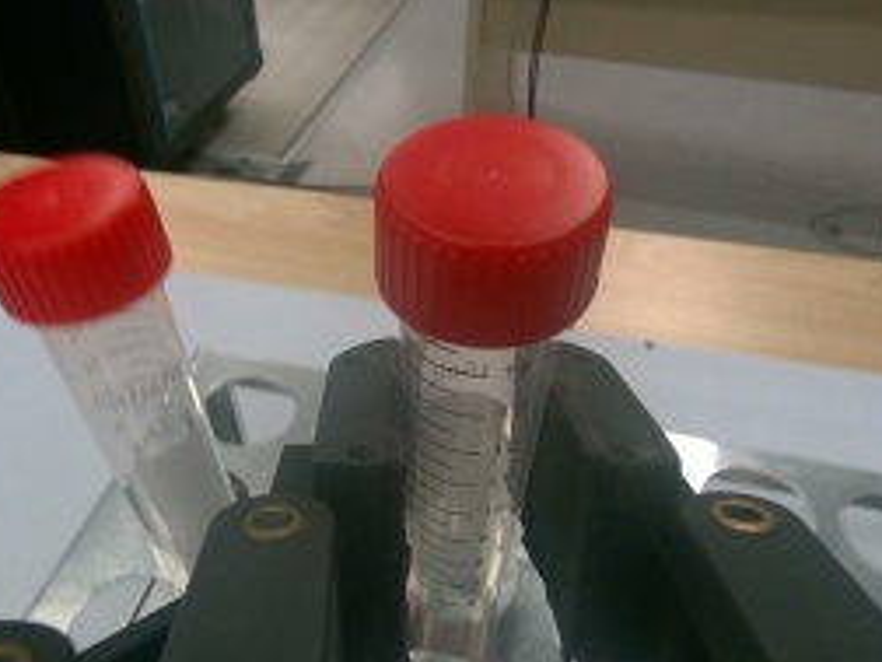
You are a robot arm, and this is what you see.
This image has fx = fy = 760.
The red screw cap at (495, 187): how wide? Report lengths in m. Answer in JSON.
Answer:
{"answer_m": 0.017}
